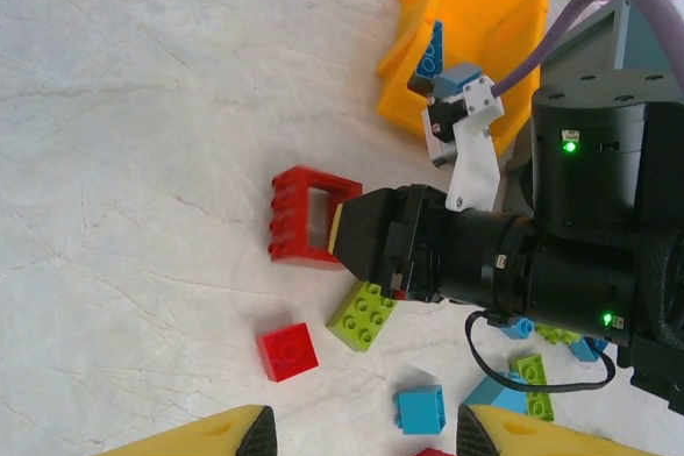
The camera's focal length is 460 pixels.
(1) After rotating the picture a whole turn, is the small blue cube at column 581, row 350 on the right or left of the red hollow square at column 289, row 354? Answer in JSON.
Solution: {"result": "right"}
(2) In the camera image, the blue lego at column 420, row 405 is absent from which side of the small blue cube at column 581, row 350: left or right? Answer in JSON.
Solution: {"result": "right"}
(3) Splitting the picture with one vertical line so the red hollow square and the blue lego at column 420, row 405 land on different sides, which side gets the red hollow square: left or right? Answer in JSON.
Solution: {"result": "left"}
